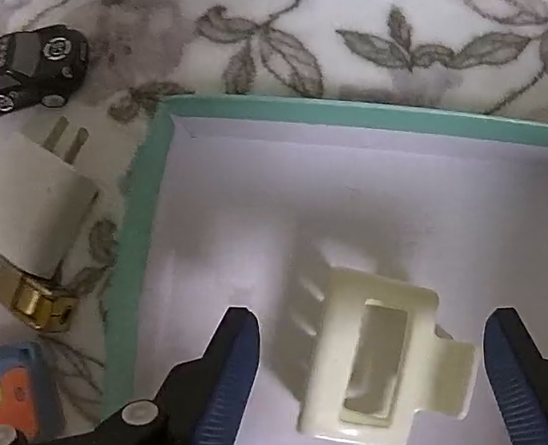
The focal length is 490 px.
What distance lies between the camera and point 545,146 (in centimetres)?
15.4

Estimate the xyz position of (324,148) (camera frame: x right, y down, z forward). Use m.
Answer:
(0.018, -0.027, 0.179)

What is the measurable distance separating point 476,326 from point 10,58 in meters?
0.212

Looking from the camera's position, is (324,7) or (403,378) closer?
(403,378)

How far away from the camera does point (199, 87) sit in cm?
19.3

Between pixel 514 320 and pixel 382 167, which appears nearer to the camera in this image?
pixel 514 320

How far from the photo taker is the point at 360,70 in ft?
0.614

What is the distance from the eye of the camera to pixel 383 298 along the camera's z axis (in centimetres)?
13.8

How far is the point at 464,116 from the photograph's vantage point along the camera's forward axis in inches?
5.79

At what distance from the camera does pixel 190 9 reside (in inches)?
7.92

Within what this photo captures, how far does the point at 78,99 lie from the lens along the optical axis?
19.9 cm

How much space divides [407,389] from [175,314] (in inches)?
3.30

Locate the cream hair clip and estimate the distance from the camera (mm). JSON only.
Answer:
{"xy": [371, 376], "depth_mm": 137}

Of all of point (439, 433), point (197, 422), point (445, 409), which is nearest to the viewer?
point (197, 422)

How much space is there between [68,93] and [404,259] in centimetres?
15.5

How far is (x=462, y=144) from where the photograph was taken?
0.163m

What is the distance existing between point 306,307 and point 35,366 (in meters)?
0.105

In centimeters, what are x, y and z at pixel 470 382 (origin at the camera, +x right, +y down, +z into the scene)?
(5.3, 4.6, 12.4)
